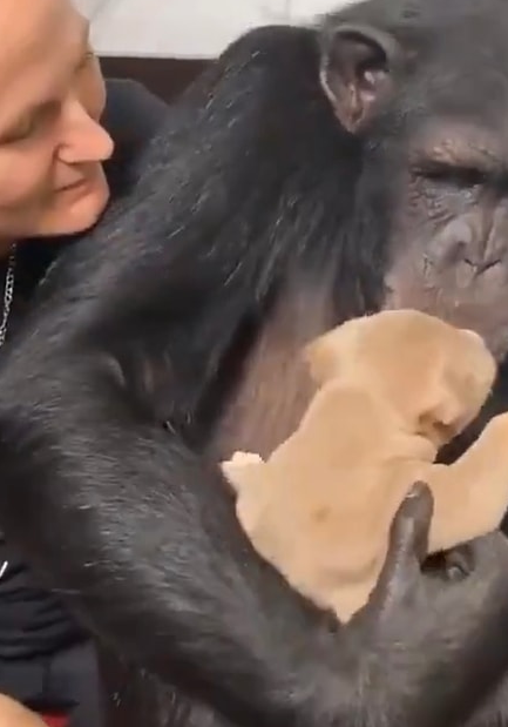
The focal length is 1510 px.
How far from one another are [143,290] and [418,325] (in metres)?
0.19

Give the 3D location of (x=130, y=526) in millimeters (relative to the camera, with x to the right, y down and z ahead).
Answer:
(-58, 76, 702)

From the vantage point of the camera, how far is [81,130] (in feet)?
2.52

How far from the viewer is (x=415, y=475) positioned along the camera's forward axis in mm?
591

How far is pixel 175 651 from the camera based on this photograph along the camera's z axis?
0.68 meters

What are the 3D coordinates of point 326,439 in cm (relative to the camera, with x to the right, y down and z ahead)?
(3, 3, 60)

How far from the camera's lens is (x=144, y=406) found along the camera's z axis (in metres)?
0.76

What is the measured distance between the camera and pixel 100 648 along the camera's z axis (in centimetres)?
77

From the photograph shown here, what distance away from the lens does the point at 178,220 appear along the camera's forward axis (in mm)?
779

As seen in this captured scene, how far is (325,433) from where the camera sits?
60 cm

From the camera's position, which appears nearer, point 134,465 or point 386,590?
point 386,590

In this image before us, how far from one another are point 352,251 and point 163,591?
0.69 feet

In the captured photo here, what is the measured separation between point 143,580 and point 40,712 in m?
0.40

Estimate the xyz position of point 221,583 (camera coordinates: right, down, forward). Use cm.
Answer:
(-1, 10, 67)

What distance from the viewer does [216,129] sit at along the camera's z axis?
2.60ft

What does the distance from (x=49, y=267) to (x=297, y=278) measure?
15cm

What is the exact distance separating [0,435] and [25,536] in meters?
0.06

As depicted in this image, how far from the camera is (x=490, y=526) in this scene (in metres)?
0.60

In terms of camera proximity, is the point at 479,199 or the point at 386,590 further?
the point at 479,199

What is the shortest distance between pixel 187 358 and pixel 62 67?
16 centimetres
